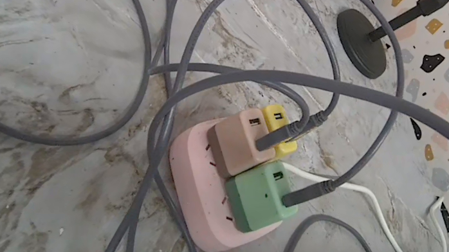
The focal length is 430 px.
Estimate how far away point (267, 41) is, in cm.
53.2
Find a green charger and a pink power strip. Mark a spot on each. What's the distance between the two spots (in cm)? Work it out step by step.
Green charger: pixel (256, 189), depth ≈ 32.4 cm
Pink power strip: pixel (192, 163), depth ≈ 33.7 cm
Difference across the image ≈ 5.2 cm
Depth difference = 33.7 - 32.4 = 1.3 cm
Straight-line distance = √(difference across the image² + depth difference²) = √(5.2² + 1.3²) = 5.4 cm
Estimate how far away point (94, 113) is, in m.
0.329
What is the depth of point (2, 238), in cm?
25.6
